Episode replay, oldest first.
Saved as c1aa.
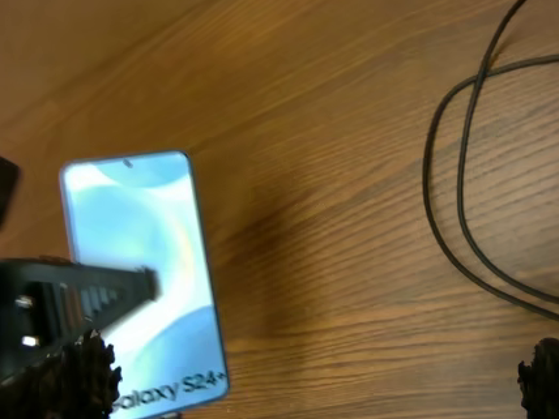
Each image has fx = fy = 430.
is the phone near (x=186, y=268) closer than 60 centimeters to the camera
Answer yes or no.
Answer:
yes
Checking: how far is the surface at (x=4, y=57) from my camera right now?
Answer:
61 centimeters
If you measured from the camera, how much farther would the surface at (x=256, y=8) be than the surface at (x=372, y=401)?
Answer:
11 centimeters
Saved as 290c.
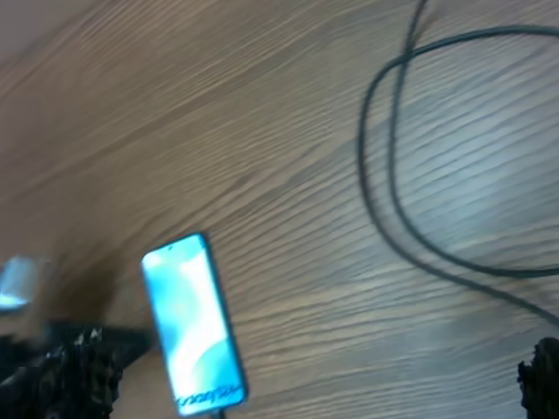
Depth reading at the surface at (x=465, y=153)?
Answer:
32 centimeters
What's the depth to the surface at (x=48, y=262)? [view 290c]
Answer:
50 centimeters
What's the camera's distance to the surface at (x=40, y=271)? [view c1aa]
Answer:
25 centimeters
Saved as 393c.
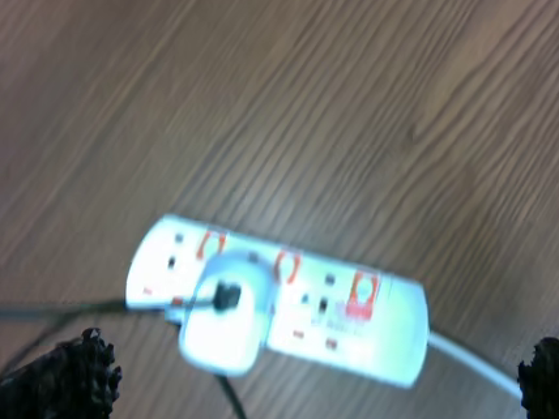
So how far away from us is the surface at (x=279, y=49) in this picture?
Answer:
33 centimeters
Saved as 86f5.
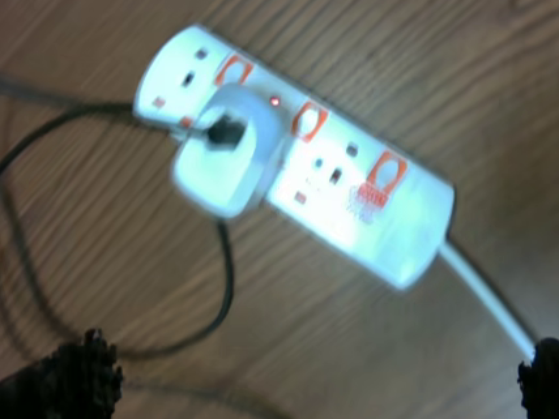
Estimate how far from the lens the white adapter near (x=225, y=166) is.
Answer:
23 centimeters
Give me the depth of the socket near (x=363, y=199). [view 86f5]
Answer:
24 centimeters
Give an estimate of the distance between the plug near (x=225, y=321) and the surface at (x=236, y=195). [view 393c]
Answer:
10 centimeters
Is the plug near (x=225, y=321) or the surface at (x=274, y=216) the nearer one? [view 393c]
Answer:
the plug near (x=225, y=321)
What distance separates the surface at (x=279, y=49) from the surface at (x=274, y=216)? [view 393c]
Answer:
13 centimeters
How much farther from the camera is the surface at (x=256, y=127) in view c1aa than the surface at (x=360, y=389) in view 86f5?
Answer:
16 centimeters
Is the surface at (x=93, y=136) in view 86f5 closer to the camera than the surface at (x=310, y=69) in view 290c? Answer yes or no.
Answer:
yes
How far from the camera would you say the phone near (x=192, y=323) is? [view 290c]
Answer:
40 centimeters
